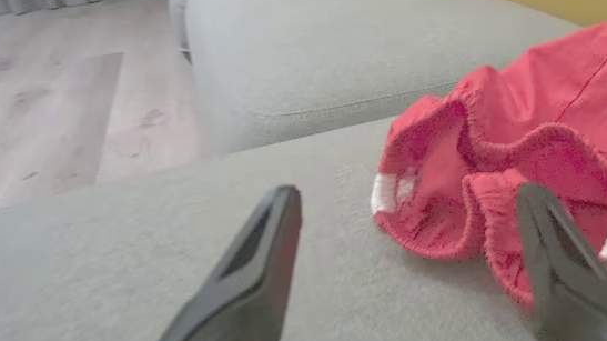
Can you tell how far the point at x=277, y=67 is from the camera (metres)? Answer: 0.700
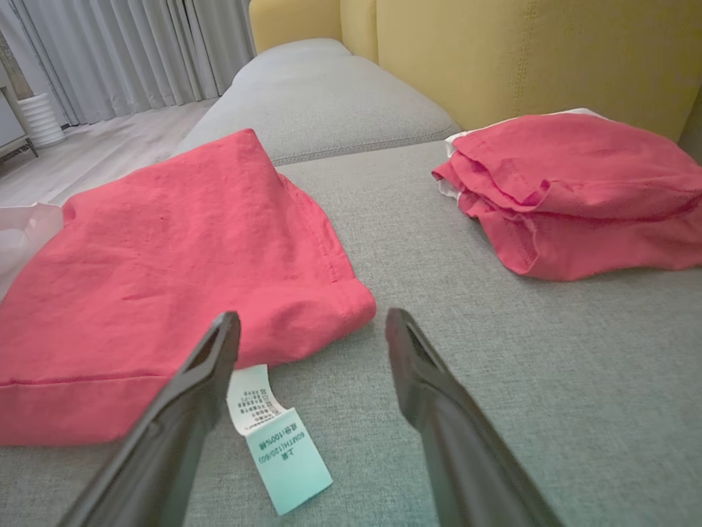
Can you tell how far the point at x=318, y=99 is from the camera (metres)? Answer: 0.780
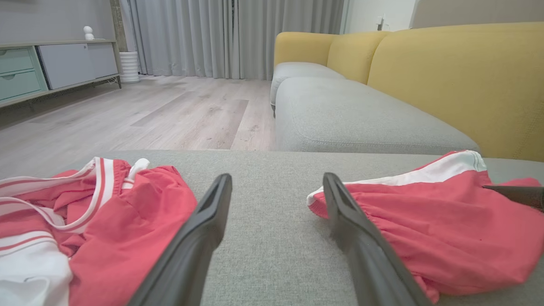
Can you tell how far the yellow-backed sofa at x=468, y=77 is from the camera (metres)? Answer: 0.745
